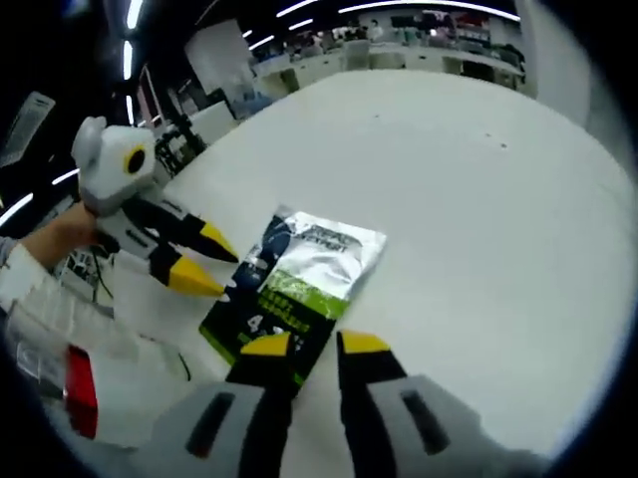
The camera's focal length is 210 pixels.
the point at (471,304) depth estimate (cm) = 11.3
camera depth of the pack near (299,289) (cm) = 16.2
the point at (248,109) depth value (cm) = 312.9
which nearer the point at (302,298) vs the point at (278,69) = point at (302,298)
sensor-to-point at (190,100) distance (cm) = 314.2
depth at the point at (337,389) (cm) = 11.0
